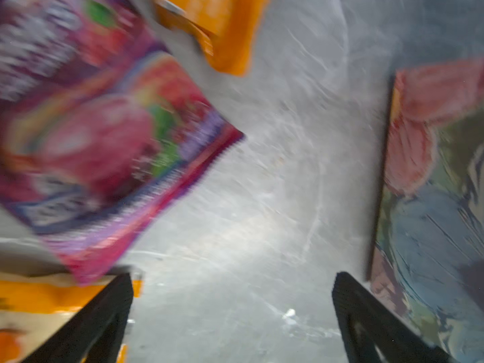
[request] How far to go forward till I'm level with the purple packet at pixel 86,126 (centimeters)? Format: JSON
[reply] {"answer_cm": 4.4}
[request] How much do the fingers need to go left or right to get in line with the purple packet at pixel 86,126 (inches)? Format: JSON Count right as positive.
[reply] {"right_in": -2.8}
